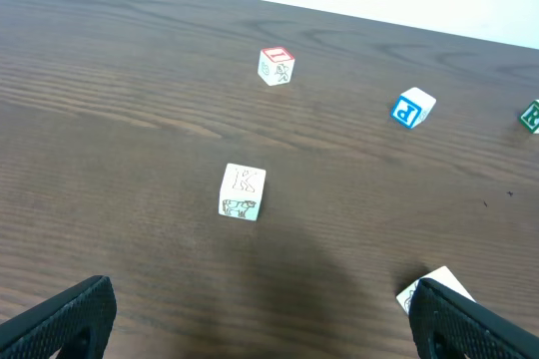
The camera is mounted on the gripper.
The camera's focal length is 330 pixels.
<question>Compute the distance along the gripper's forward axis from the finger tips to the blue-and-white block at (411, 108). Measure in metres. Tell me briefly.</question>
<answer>Roughly 0.276 m ahead of the tips.</answer>
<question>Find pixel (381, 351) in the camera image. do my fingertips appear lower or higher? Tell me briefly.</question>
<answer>In the camera image, the fingertips appear higher than pixel (381, 351).</answer>
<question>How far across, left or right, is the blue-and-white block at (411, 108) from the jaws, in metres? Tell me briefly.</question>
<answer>Roughly 0.163 m right for the blue-and-white block at (411, 108).</answer>
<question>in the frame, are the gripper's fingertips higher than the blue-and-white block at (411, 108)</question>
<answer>No.</answer>
